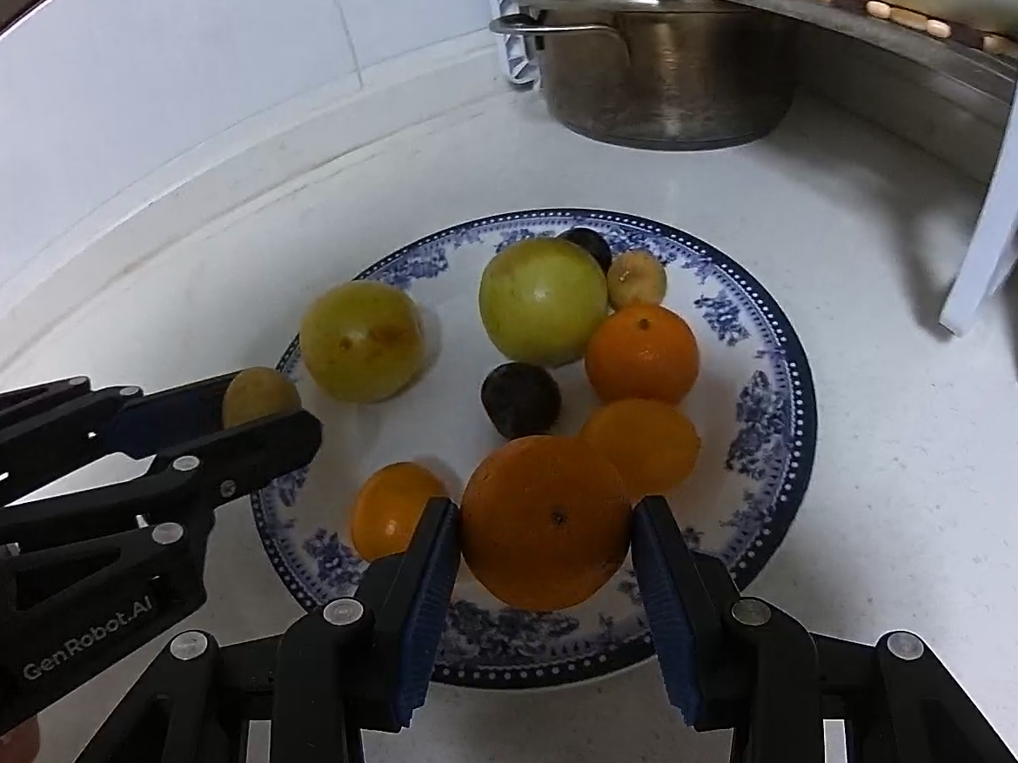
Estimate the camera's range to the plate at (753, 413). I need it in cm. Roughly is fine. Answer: The camera is 18 centimeters from the plate at (753, 413).
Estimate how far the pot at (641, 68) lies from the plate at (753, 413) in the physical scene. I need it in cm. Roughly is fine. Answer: Roughly 23 centimeters in a straight line.
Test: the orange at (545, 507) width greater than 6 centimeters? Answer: no
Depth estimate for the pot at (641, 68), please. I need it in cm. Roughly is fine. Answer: It's about 29 centimeters away.
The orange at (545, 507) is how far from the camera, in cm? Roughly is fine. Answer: Somewhere near 11 centimeters.
